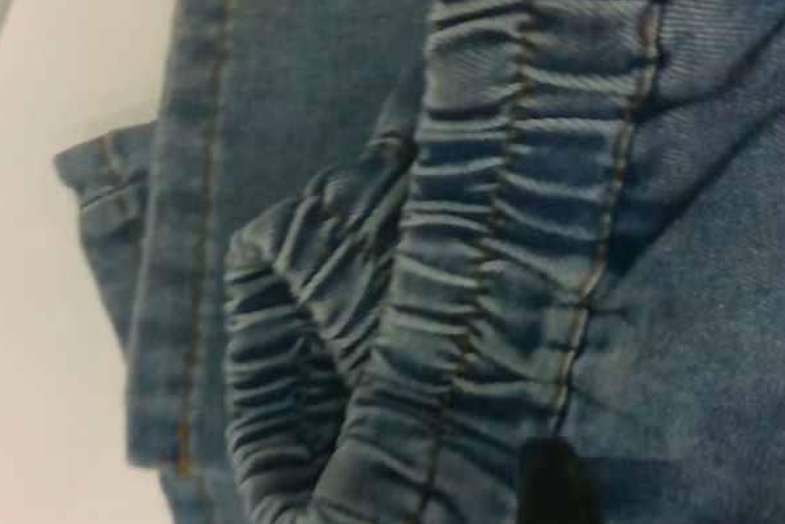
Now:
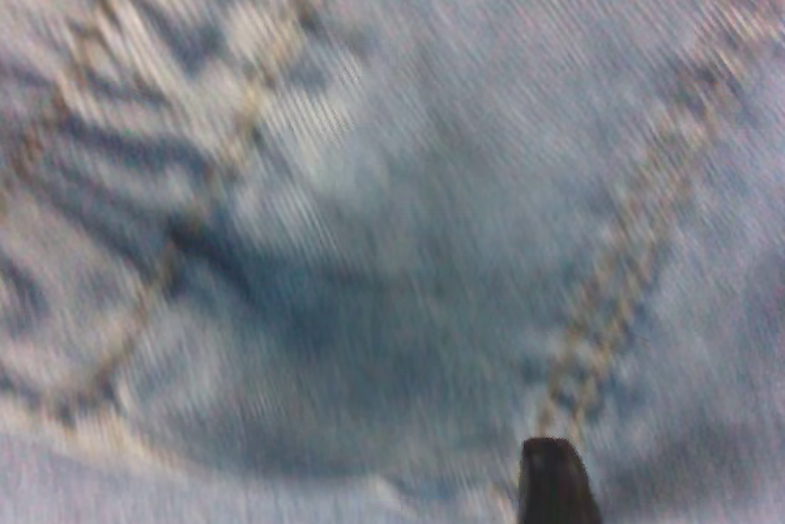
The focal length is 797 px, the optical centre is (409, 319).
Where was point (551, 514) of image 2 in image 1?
on the gripper
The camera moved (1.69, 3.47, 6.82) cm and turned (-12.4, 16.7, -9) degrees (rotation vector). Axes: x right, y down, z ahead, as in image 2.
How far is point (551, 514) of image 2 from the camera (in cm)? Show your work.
Match in image 1: it moves with the camera, so can't triangulate
Estimated depth ≈ 10.0 cm
